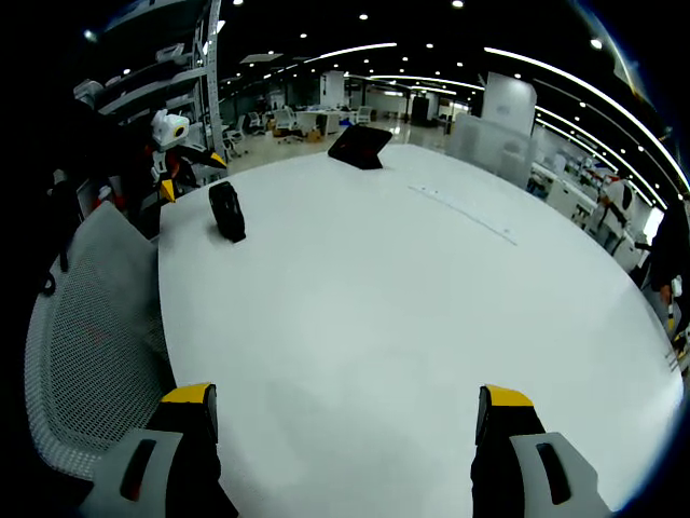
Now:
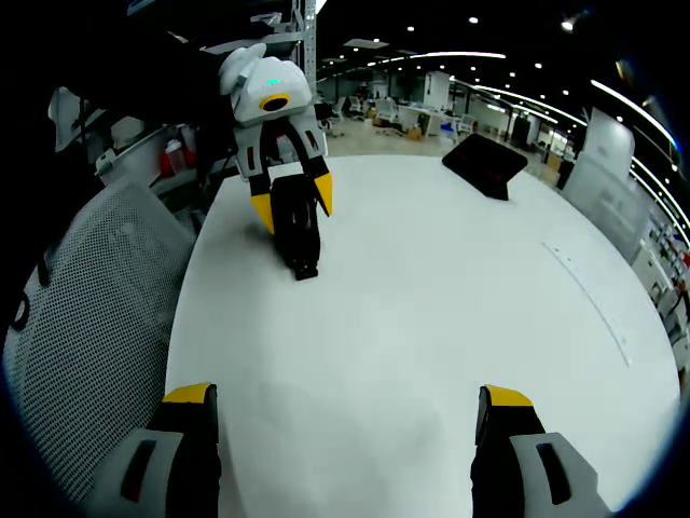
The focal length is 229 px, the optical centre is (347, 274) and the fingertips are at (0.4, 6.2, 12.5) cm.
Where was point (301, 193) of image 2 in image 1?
[230, 192]
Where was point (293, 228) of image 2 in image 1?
[229, 213]
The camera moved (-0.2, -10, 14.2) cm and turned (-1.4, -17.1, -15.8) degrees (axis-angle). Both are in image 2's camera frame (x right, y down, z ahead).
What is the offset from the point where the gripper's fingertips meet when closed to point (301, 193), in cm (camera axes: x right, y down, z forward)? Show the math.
In image 1: (230, 192)
Lens distortion: too large to triangulate
Estimated depth ~ 22.1 cm
Right of the camera ~ -4.7 cm
Down from the camera ~ -8.3 cm
Offset = (right, down, depth) - fingertips = (-4.7, -8.3, 22.1) - (0.4, 6.2, 12.5) = (-5.1, -14.5, 9.6) cm
Between the fingers? no
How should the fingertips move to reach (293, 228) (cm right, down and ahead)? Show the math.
In image 1: (229, 213)
Lens distortion: too large to triangulate
Estimated depth ~ 22.2 cm
Right of the camera ~ -5.4 cm
Down from the camera ~ -4.6 cm
Offset = (right, down, depth) - fingertips = (-5.4, -4.6, 22.2) - (0.4, 6.2, 12.5) = (-5.8, -10.8, 9.7) cm
Between the fingers? no
